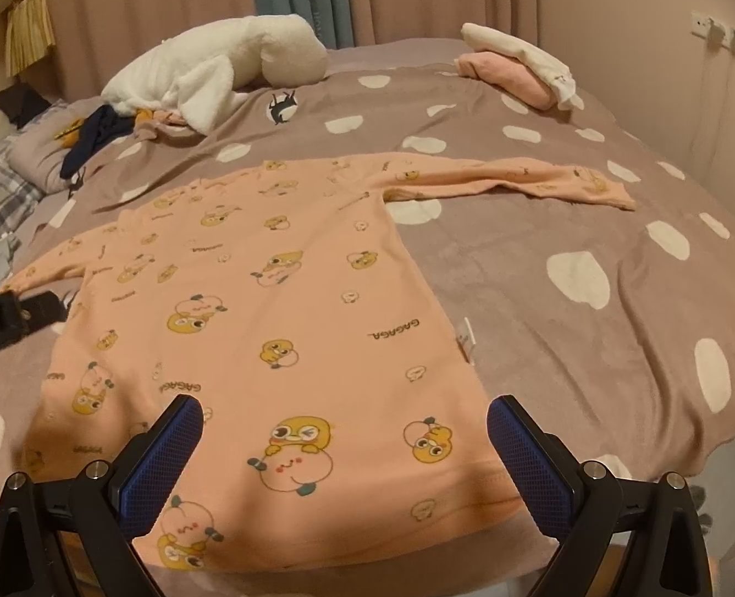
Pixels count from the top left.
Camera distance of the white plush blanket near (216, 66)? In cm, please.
52.9
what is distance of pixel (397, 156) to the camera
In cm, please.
42.7
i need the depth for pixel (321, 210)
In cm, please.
33.9
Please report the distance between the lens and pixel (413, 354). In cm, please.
21.0
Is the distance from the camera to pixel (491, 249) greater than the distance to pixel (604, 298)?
Yes.
